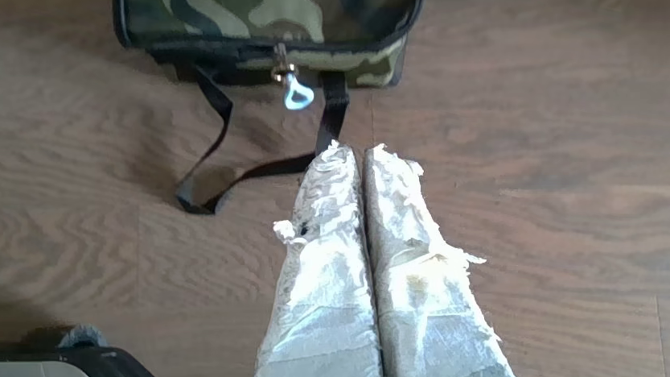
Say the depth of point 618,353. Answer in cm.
60 cm
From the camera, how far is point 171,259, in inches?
25 in
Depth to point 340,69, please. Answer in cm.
55 cm
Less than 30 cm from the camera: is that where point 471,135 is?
no
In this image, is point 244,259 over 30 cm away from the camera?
yes
